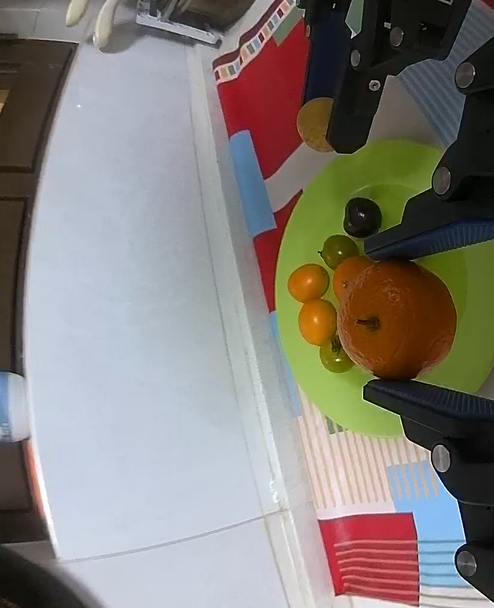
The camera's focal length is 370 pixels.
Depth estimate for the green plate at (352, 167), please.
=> about 0.266 m
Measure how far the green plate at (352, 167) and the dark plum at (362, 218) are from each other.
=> about 0.051 m
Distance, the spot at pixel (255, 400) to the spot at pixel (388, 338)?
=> about 0.247 m
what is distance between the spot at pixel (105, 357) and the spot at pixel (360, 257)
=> about 0.216 m
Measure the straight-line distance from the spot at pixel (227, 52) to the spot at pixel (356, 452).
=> about 0.620 m
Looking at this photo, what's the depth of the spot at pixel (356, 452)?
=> about 0.273 m
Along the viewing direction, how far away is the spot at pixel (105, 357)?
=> about 0.284 m
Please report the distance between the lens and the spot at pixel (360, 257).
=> about 0.249 m
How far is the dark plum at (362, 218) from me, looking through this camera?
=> about 0.247 m
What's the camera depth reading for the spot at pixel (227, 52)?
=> about 0.517 m
